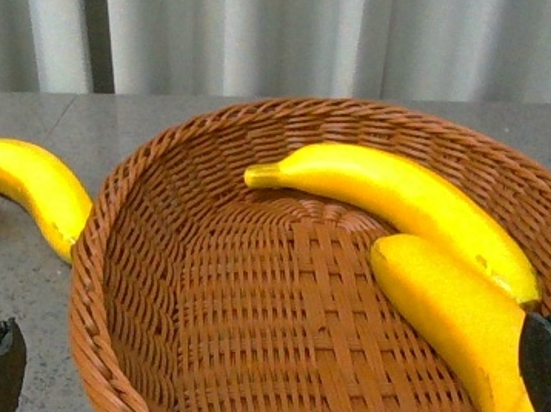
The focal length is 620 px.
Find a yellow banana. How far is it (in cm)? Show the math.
Location: (385, 183)
Endpoints: (289, 155), (527, 259)
Span in pixels = sqrt((527 - 289)^2 + (259 - 155)^2) = 260 px
True span: about 16.0 cm
Depth = focal length * true span / span in pixels = 620 * 16.0 / 260 = 38.2 cm
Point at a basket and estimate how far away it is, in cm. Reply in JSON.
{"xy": [250, 365], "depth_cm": 29.3}
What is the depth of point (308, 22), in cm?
63.0
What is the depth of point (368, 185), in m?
0.388
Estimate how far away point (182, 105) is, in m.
0.612
